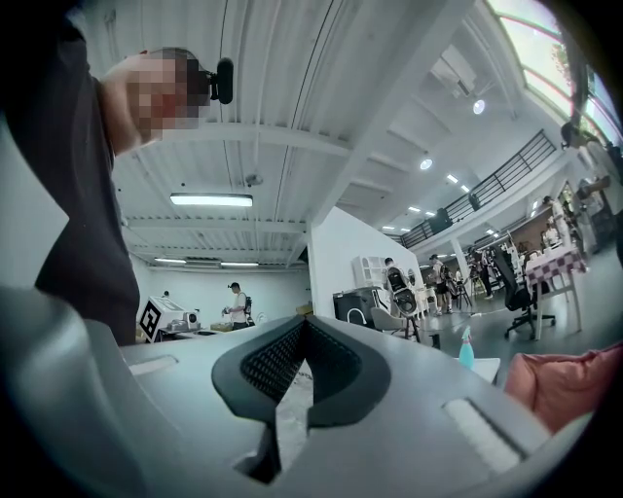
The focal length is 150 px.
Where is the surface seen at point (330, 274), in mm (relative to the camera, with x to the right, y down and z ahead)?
(354, 499, 2459)

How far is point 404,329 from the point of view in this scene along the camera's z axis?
1331 millimetres

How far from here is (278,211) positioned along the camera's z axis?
8.890ft

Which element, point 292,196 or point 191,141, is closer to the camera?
point 191,141

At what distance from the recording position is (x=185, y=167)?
1.447m

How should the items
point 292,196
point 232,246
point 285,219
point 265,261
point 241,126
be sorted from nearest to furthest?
point 241,126
point 292,196
point 285,219
point 232,246
point 265,261

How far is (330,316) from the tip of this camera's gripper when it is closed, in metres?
2.316

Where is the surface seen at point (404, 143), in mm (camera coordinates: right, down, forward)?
(3621, -3901, 4386)

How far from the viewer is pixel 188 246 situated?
145.00 inches

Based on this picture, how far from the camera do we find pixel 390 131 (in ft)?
13.161

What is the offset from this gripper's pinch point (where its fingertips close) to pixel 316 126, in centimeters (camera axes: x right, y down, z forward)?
(8.4, -130.9, 120.6)

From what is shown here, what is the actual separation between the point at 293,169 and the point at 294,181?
0.217 metres

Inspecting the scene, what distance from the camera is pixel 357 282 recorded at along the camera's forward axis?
3458 millimetres

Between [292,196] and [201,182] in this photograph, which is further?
[292,196]

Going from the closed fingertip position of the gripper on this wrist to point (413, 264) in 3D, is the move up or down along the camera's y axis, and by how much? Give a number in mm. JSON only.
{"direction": "down", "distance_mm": 584}

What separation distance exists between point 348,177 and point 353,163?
0.217 meters

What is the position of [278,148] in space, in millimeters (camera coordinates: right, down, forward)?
(-354, -1123, 1506)

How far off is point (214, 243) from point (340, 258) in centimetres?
339.0

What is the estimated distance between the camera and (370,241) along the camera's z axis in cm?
413.2

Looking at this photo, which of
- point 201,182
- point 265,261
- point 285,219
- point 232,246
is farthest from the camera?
point 265,261

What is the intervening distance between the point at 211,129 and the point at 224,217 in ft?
6.173

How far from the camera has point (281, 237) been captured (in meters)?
3.764

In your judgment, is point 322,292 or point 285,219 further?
point 285,219

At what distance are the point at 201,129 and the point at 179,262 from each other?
15.324ft

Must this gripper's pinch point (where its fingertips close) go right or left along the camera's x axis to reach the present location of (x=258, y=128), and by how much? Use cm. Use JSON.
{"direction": "left", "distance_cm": 47.6}

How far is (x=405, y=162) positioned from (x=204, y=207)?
24.095ft

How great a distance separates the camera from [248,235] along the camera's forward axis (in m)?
3.502
